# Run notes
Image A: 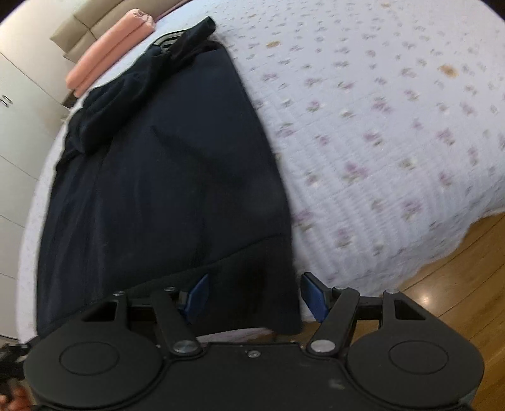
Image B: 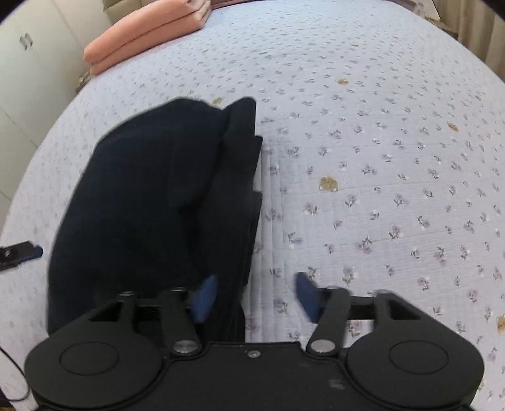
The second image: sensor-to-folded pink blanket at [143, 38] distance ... 0.658 m
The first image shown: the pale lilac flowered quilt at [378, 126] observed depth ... 0.166 m
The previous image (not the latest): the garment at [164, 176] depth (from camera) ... 0.231 m
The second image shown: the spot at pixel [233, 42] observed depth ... 0.505 m
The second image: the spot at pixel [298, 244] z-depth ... 0.226 m
